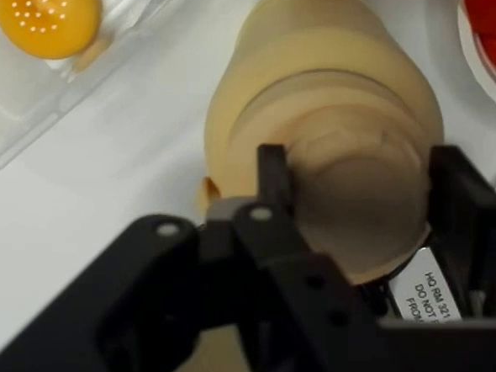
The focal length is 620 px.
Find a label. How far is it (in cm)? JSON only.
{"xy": [421, 293], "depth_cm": 43.1}
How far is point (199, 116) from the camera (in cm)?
44.3
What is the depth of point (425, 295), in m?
0.431
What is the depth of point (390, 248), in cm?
17.2
